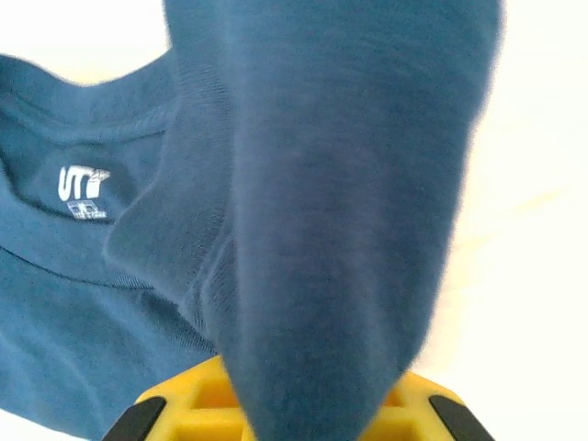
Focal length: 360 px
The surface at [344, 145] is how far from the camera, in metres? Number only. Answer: 0.098
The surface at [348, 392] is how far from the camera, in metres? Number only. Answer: 0.067
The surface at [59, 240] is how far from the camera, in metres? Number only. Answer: 0.191
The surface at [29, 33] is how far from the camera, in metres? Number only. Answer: 0.196
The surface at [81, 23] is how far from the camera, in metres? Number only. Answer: 0.186
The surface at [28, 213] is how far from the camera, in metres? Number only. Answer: 0.193
